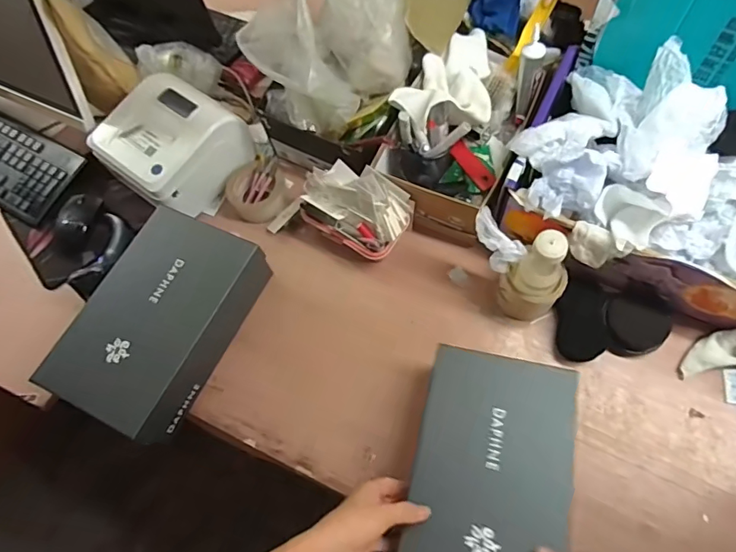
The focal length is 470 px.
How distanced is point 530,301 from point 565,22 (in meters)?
0.49

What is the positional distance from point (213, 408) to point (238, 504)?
82.4 centimetres

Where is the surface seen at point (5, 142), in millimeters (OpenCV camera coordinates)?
(-659, -243, 904)

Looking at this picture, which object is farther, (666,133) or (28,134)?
(28,134)

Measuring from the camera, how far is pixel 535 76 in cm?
74.6

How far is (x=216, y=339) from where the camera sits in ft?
2.33

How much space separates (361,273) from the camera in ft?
2.51

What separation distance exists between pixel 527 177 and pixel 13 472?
140.3cm

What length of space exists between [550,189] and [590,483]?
1.297ft

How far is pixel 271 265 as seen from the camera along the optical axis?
0.79m

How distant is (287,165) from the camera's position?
865mm

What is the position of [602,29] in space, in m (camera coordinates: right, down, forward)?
(0.342, -0.360, 0.676)

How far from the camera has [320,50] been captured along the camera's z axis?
767mm

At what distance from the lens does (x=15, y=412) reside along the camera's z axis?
1215 millimetres

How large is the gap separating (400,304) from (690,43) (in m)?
0.54

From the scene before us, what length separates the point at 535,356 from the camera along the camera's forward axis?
0.68 metres

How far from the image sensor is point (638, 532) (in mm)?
582

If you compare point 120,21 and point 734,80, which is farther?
point 120,21

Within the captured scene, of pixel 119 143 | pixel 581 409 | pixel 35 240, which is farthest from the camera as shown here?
pixel 35 240

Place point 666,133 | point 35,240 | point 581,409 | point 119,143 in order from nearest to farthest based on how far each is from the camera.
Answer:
point 666,133
point 581,409
point 119,143
point 35,240

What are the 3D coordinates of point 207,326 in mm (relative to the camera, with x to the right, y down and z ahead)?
(-223, 71, 675)

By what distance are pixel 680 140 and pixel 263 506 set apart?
133.7 cm

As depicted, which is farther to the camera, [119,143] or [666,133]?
[119,143]
